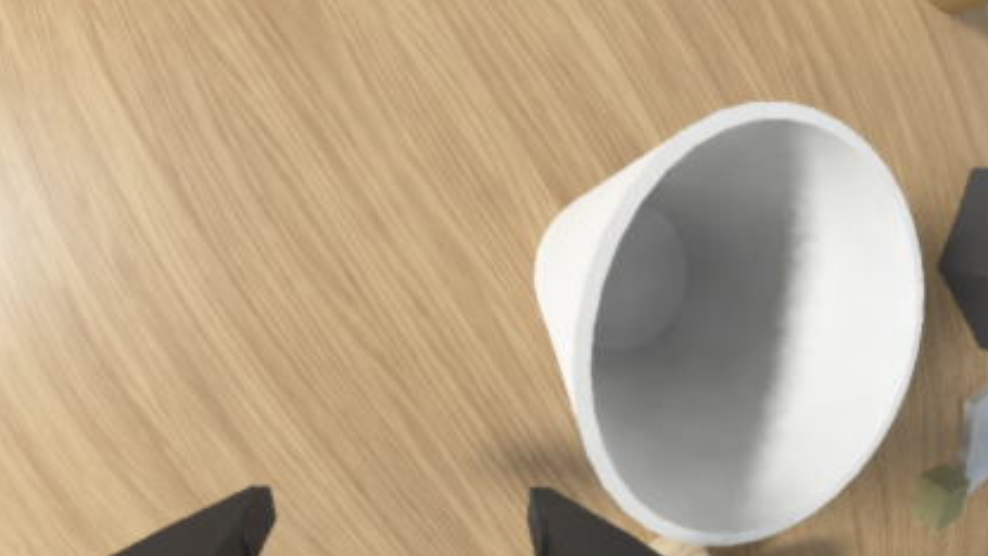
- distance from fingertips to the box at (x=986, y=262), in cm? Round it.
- 28 centimeters
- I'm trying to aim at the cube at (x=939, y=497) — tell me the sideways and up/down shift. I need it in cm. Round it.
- Right: 30 centimeters / down: 5 centimeters
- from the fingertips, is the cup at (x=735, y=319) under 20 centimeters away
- Yes
